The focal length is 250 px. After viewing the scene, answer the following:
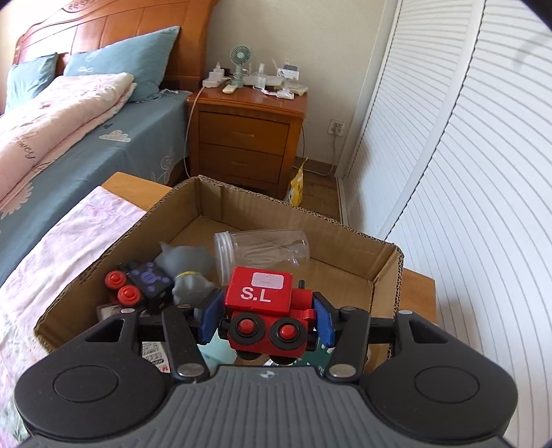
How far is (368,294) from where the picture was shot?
0.273 metres

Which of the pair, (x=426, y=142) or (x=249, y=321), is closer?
(x=249, y=321)

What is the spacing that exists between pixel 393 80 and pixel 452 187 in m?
0.699

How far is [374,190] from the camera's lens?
0.941 meters

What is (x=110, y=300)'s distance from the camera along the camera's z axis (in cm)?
20.8

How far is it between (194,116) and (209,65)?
377mm

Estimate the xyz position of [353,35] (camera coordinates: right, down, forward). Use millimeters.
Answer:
(412, -962, 904)

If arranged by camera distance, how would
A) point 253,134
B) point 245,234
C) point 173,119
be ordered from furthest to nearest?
point 253,134, point 173,119, point 245,234

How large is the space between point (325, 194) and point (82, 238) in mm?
1247

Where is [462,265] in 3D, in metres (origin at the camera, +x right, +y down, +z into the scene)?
(0.338, 0.051, 0.349)

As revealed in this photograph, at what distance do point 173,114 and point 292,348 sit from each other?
3.224 feet

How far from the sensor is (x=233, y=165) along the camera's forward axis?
43.84 inches

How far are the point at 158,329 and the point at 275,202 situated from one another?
0.678 ft

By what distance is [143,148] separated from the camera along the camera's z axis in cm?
73.4

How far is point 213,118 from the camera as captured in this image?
0.947 meters

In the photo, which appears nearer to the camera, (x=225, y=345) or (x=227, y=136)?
(x=225, y=345)

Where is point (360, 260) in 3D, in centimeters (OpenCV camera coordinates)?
(10.5, 2.8, 27.5)

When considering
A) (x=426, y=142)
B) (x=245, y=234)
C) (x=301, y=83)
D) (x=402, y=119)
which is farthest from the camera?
(x=301, y=83)

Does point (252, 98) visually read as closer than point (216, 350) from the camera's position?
No

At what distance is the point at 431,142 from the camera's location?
49.8cm

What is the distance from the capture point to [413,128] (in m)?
0.643

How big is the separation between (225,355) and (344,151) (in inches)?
54.24

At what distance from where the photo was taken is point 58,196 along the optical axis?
46.1 cm
